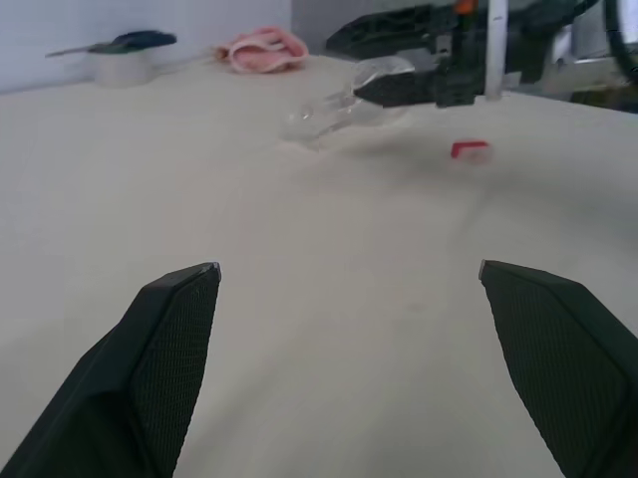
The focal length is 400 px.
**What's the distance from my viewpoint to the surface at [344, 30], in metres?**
0.294

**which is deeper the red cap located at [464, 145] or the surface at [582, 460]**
red cap located at [464, 145]

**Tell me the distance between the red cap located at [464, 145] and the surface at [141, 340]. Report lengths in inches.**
15.9

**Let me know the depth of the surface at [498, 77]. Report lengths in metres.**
0.265

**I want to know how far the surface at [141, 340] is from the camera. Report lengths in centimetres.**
6.3

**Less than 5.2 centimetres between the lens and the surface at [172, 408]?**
no

